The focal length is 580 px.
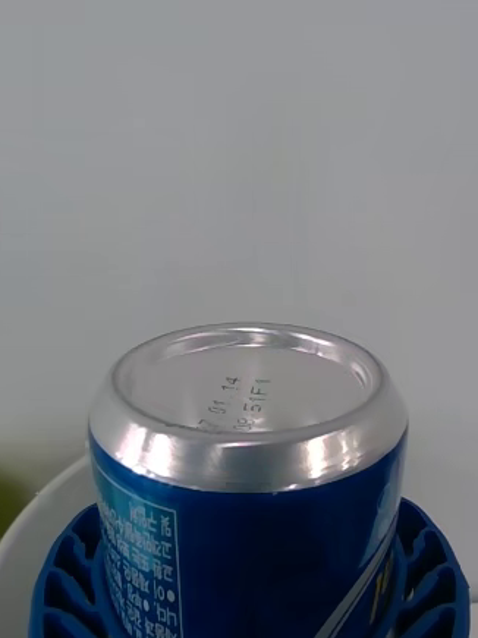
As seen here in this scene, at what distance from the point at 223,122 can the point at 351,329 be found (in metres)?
0.136

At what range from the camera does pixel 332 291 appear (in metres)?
0.311

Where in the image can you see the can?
(251, 497)

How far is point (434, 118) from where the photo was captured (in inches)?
9.94

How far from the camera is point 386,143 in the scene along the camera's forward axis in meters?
0.260

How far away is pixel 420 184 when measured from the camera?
0.892 feet

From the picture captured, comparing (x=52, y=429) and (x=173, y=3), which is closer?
(x=173, y=3)

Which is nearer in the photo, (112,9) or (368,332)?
(112,9)

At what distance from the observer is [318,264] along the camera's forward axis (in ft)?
0.990

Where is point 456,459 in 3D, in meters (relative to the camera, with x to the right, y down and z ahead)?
(0.148, 0.096, 0.391)

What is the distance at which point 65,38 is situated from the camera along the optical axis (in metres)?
0.242

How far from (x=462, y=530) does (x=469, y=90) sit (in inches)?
13.06

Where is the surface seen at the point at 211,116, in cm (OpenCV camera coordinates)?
(-1.2, -9.1, 25.7)

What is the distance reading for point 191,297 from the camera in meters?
0.317

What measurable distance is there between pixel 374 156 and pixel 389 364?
13.1cm

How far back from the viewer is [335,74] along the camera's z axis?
0.799 ft

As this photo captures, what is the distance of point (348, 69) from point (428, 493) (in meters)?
0.301

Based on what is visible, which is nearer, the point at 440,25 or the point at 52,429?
the point at 440,25
